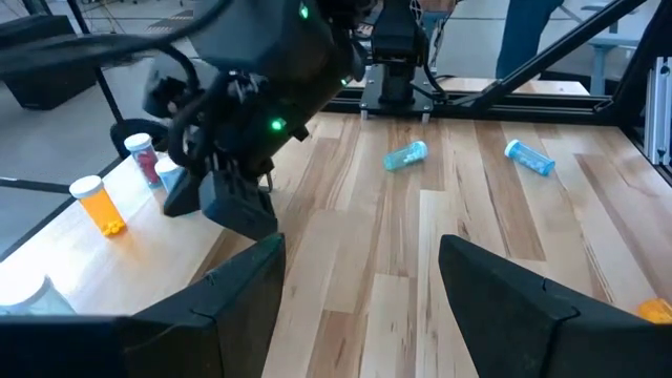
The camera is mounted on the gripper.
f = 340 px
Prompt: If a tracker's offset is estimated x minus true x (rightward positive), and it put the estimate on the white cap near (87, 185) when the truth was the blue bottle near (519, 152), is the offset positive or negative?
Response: Negative

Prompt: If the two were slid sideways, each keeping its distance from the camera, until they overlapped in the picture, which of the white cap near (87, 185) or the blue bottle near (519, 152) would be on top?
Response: The white cap

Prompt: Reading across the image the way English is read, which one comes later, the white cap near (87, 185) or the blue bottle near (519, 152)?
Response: The blue bottle

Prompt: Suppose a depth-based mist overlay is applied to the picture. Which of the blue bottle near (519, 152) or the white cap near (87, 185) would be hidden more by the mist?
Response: The blue bottle

